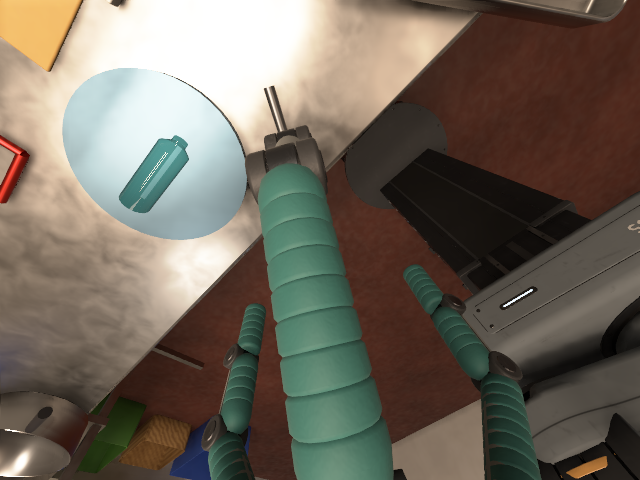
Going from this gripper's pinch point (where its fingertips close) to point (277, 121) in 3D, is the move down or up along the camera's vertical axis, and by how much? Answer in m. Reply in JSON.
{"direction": "up", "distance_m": 0.186}

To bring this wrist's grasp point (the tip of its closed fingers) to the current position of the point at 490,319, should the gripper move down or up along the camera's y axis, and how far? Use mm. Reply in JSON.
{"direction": "down", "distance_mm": 82}

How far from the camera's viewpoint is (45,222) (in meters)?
0.43

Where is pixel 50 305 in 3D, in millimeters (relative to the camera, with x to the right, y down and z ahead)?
(-558, 136, 518)

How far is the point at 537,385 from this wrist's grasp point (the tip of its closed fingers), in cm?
24.7

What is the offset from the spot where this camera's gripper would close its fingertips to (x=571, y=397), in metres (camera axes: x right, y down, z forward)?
(0.213, 0.126, 0.038)

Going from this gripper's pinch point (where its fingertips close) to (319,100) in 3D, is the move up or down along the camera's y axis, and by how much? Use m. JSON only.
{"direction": "up", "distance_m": 0.221}

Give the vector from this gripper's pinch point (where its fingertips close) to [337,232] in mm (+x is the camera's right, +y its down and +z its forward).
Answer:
(102, -54, 1308)

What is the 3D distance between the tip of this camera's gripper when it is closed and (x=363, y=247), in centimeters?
140.5

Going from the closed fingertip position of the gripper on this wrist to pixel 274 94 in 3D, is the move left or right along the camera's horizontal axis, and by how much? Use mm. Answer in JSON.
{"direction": "left", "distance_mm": 67}

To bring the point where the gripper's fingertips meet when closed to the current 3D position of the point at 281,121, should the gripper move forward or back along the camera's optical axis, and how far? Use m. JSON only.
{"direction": "forward", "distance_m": 0.198}

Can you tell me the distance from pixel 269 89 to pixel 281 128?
5.2cm

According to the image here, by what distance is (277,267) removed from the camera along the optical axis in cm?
4.7

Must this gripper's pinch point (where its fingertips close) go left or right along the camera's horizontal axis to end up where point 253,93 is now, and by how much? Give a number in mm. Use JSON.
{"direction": "left", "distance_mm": 100}

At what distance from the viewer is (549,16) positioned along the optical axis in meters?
0.33

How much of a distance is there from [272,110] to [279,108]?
0.01 meters

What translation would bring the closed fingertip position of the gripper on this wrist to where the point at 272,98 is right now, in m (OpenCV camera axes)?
(-0.070, -0.211, 0.181)

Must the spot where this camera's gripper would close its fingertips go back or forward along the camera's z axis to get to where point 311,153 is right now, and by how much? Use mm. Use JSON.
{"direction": "back", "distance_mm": 119}

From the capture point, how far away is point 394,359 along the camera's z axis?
85.18 inches
